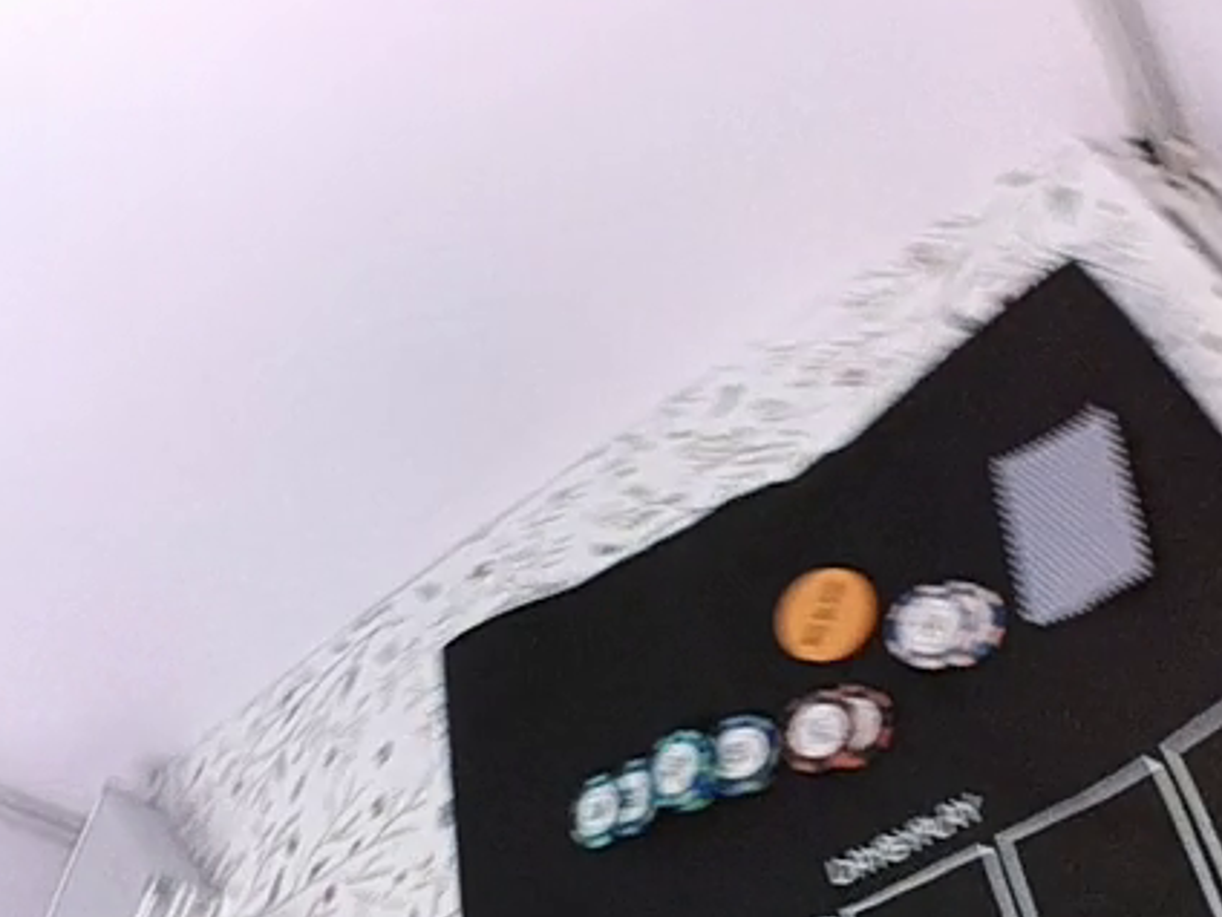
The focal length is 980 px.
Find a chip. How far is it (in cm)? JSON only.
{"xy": [745, 739], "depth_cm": 47.4}
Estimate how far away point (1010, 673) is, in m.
0.403
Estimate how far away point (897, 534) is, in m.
0.474
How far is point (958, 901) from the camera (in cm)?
37.1
